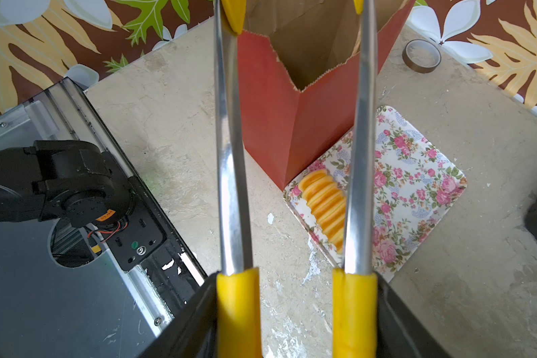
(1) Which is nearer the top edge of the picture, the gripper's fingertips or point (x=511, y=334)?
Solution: the gripper's fingertips
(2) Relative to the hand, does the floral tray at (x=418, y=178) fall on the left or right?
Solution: right
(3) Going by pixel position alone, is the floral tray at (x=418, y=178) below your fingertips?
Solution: no
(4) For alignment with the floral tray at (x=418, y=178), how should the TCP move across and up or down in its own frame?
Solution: right by 23.8 cm, down by 14.2 cm
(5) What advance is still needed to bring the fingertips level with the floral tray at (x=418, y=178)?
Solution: 30.9 cm
